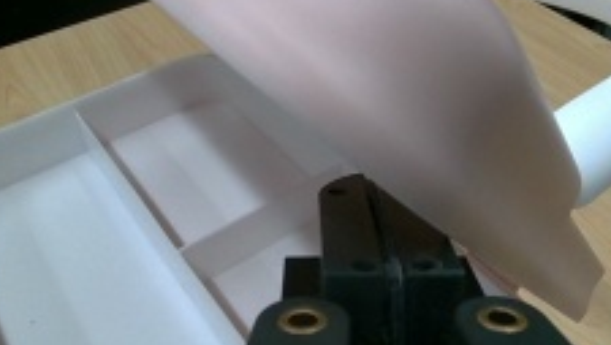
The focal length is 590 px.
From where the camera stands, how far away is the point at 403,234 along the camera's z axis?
0.09 metres

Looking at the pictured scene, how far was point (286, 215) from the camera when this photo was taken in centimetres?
24.1

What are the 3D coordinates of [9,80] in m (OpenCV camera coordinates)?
(-0.263, -0.082, 0.531)

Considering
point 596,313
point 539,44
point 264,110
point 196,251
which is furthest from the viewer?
point 539,44

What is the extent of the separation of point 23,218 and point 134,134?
66 mm

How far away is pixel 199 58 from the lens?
298mm

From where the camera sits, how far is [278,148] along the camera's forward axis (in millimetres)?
285

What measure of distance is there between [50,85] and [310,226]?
14.30 inches

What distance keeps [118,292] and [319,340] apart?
182mm

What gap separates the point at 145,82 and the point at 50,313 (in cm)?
11.8

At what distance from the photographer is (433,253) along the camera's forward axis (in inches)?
3.18

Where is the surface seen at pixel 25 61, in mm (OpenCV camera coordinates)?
(-258, -103, 552)

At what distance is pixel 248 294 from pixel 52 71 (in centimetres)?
39.5

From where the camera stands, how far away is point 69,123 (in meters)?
0.28

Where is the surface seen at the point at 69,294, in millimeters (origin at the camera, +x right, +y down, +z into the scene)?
(-91, 47, 229)

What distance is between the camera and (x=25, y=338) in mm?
216

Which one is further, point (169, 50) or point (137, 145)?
point (169, 50)

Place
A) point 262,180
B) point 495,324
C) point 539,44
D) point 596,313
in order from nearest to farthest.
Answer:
1. point 495,324
2. point 262,180
3. point 596,313
4. point 539,44

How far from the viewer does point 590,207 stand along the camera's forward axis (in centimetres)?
38.6

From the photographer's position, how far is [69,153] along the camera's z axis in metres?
0.28

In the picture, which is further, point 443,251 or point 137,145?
point 137,145

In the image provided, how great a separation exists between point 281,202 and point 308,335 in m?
0.17

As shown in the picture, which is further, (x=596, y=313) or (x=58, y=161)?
(x=596, y=313)
